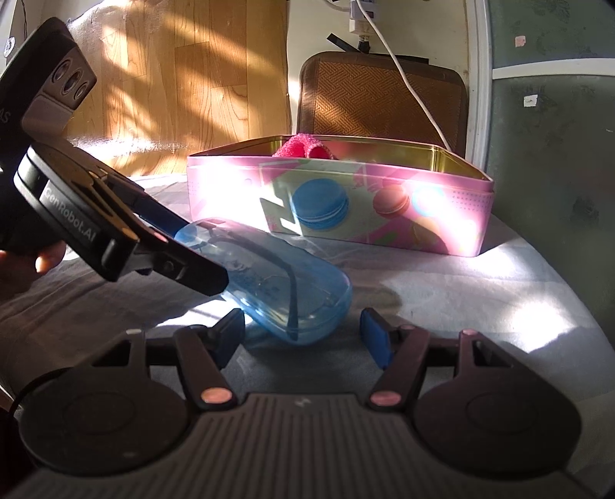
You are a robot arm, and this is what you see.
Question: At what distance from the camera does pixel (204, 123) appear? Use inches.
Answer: Depth: 24.0 in.

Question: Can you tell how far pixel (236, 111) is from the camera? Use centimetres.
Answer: 59.0 cm, roughly.

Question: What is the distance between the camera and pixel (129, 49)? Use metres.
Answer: Pixel (129, 49) sits about 0.515 m away.

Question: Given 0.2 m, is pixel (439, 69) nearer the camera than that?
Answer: no

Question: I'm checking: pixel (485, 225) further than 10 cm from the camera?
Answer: yes

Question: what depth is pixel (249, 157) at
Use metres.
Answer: Roughly 0.243 m.

